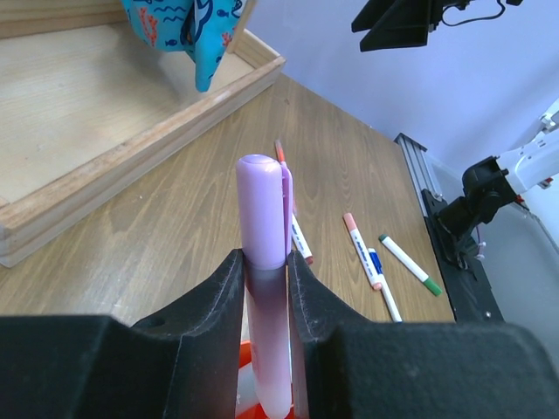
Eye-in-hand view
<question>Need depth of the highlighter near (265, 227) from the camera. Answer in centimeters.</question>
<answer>Around 12.6 centimeters.</answer>
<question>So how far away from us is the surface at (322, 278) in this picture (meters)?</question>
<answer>The camera is 0.414 meters from the surface at (322, 278).</answer>
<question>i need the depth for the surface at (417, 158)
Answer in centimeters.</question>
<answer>Looks like 85.2 centimeters.</answer>
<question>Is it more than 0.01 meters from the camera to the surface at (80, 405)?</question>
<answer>yes</answer>
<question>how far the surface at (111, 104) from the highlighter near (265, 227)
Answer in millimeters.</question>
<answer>My estimate is 367 millimeters.</answer>
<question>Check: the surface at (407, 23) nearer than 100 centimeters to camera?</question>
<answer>yes</answer>
